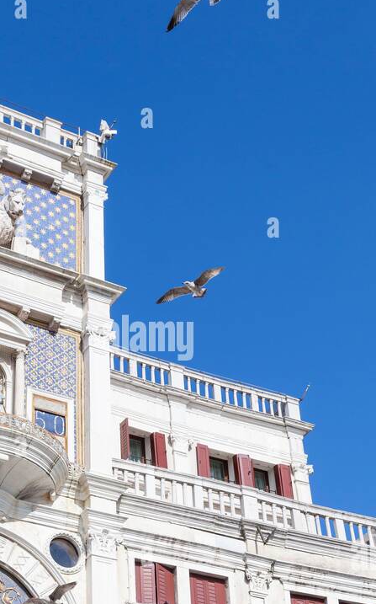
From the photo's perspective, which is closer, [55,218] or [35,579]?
[35,579]

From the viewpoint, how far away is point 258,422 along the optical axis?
4042 centimetres

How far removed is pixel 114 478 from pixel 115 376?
250 inches

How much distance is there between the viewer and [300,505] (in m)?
35.8

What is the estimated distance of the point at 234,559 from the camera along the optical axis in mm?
32944

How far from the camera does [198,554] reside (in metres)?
32.4

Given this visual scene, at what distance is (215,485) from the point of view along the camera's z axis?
3458 cm

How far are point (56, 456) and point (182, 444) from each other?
353 inches

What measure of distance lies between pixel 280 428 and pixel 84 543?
11881 mm

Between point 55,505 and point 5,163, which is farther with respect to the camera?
point 5,163

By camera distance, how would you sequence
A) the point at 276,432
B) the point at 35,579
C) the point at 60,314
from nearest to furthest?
the point at 35,579
the point at 60,314
the point at 276,432

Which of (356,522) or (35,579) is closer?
(35,579)

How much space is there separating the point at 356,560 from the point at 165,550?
22.0ft

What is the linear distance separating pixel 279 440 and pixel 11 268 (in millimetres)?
11895

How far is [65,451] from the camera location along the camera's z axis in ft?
102

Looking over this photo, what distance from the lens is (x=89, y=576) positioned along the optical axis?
98.7 feet

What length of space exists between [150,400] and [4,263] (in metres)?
7.35

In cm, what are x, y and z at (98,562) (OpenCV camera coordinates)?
(-234, 682, 3034)

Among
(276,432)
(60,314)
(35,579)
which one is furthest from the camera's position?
(276,432)

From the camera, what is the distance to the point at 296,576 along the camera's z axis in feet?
111

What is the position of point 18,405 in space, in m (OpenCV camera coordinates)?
(-4.64, 2.82, 31.78)

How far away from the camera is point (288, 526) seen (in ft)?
115

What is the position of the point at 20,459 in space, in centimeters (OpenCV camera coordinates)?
(-421, 395, 2916)
